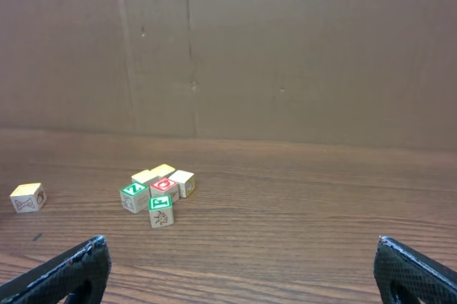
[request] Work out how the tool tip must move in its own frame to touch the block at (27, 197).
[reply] 0.307 m to the left, 0.151 m down and 0.252 m forward
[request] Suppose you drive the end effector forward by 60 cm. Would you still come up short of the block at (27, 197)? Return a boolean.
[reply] false
